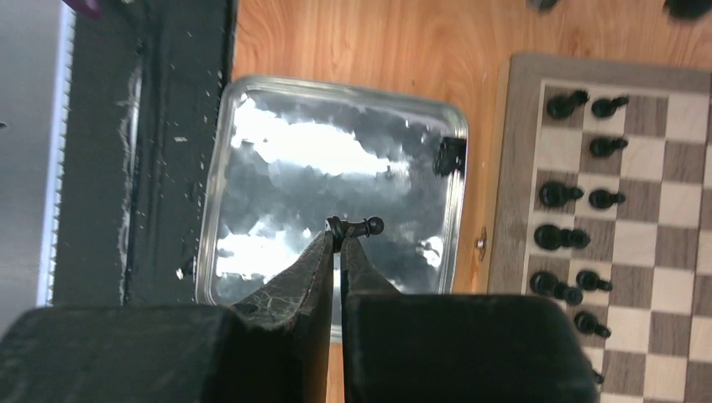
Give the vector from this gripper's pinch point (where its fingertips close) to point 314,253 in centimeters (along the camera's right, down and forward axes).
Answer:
(-0.7, 0.0, -2.8)

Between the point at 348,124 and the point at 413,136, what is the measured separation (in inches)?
1.98

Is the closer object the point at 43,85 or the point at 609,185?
the point at 609,185

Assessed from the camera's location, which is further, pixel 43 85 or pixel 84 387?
pixel 43 85

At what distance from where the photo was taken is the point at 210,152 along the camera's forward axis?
0.28 meters

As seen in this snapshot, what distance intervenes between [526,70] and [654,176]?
11.8cm

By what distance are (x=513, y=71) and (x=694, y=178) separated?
0.492 feet

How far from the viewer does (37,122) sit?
27.8 cm

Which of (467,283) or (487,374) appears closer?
(487,374)

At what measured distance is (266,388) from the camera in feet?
0.16

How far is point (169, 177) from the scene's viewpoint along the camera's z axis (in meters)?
0.28

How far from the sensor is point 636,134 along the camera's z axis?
10.09 inches

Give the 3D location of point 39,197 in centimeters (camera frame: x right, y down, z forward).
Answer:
(-24.3, -0.1, 27.7)

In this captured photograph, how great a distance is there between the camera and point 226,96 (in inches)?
10.72

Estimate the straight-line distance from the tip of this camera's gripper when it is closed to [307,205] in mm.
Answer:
130

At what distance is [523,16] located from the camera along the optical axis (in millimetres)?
284

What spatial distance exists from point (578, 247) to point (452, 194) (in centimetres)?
9.1

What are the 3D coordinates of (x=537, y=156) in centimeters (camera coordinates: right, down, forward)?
(13.3, -3.1, 25.7)

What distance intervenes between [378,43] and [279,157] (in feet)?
0.39

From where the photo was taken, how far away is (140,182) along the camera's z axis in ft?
0.92

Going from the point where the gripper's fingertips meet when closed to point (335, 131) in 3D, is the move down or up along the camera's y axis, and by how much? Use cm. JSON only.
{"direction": "up", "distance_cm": 7.0}

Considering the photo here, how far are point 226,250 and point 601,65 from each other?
1.014 ft

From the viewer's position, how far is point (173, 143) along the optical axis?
28.1 cm

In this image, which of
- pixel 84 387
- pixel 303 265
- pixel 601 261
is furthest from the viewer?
pixel 601 261

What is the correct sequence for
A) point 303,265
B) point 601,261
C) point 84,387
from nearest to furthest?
1. point 84,387
2. point 303,265
3. point 601,261

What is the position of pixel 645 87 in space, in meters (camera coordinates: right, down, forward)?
(0.211, -0.080, 0.257)

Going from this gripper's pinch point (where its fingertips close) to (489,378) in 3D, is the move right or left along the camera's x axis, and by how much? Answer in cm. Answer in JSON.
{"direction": "right", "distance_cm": 1.7}
